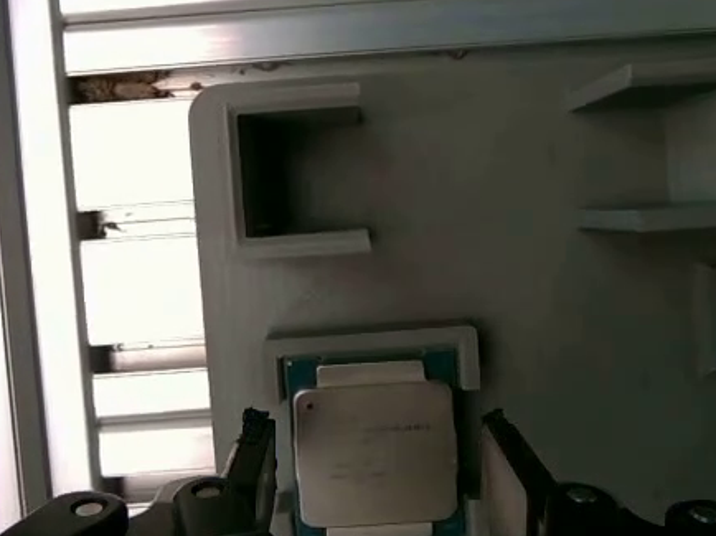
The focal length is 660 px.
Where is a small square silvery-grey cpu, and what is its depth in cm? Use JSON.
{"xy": [375, 447], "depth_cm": 17.3}
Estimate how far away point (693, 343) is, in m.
0.188
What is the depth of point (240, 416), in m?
0.188
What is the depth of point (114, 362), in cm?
19.6
